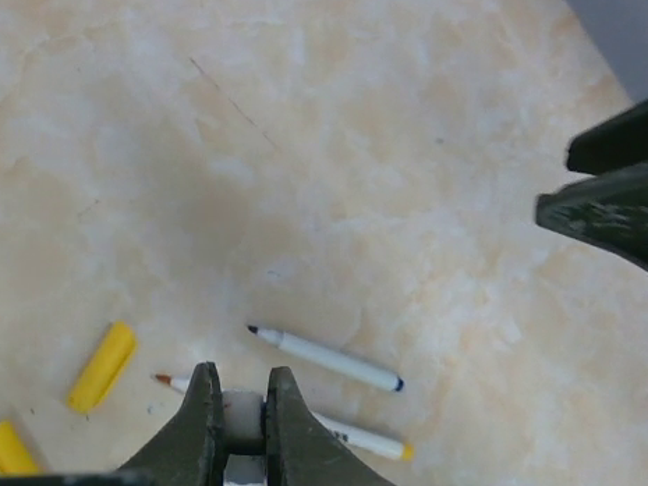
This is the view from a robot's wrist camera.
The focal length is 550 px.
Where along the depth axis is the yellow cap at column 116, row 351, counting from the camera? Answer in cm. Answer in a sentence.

In camera coordinates, the yellow cap at column 116, row 351 has a depth of 23.4 centimeters.

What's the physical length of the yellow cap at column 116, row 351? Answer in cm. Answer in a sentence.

The estimate for the length of the yellow cap at column 116, row 351 is 4.1 centimeters.

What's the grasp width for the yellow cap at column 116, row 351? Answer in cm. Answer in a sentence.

Edge to edge, the yellow cap at column 116, row 351 spans 1.4 centimeters.

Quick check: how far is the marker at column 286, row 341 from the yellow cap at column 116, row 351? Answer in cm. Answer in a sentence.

distance from the marker at column 286, row 341 to the yellow cap at column 116, row 351 is roughly 8.1 centimeters

